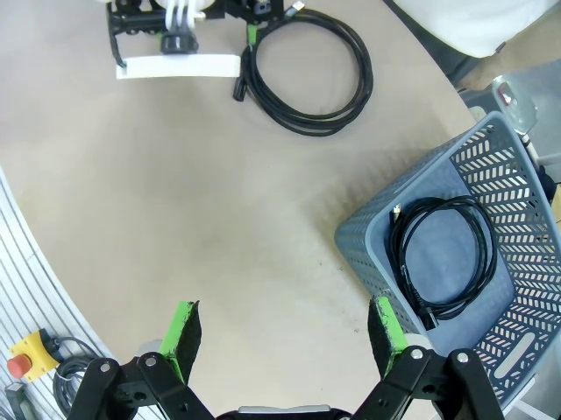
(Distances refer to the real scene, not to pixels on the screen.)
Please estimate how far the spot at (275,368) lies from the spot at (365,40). Roughly 17.6 in.
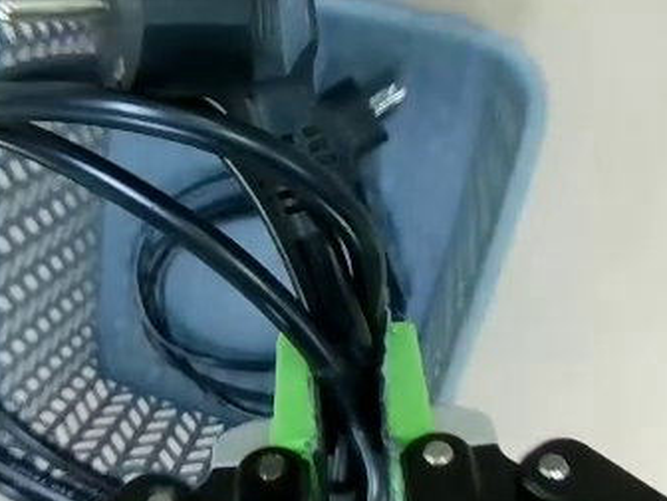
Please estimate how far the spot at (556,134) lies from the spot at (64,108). Roughly 11.6 in.
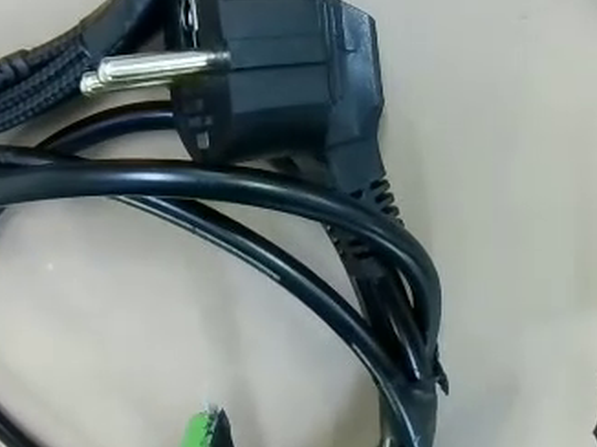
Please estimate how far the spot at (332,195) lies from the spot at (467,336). Roughly 2.5 in.
